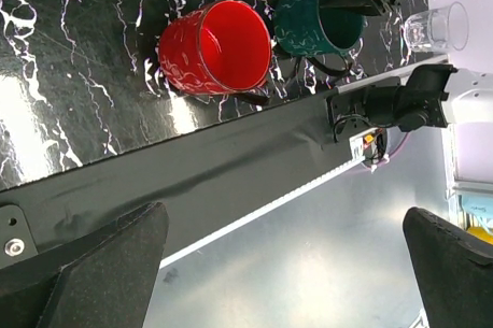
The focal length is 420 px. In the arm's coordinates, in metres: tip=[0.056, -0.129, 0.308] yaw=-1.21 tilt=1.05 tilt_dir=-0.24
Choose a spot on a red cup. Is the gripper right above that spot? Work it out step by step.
Red cup: pixel (214, 52)
Going straight down, the gripper lands at: (42, 156)
Error right in the image ≈ 0.175 m
Error up in the image ≈ 0.112 m
Image right, in the arm's axes = (cos(yaw), sin(yaw)) = (cos(-1.21), sin(-1.21)) = (0.353, -0.936)
Image up, in the arm's axes = (-sin(yaw), cos(yaw)) = (0.936, 0.353)
Move = error right × image right + error up × image up = 0.175 × (0.353, -0.936) + 0.112 × (0.936, 0.353) = (0.167, -0.124) m
Target = tip + move = (0.056, -0.129) + (0.167, -0.124) = (0.223, -0.253) m
Distance to move = √(0.167² + (-0.124)²) = 0.208 m
Lined up (within 0.02 m)? 0.208 ≥ 0.02, so no
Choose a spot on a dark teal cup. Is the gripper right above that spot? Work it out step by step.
Dark teal cup: pixel (309, 30)
Going straight down, the gripper lands at: (42, 156)
Error right in the image ≈ 0.274 m
Error up in the image ≈ 0.145 m
Image right, in the arm's axes = (cos(yaw), sin(yaw)) = (cos(-1.21), sin(-1.21)) = (0.353, -0.936)
Image up, in the arm's axes = (-sin(yaw), cos(yaw)) = (0.936, 0.353)
Move = error right × image right + error up × image up = 0.274 × (0.353, -0.936) + 0.145 × (0.936, 0.353) = (0.232, -0.205) m
Target = tip + move = (0.056, -0.129) + (0.232, -0.205) = (0.288, -0.334) m
Distance to move = √(0.232² + (-0.205)²) = 0.310 m
Lined up (within 0.02 m)? 0.310 ≥ 0.02, so no
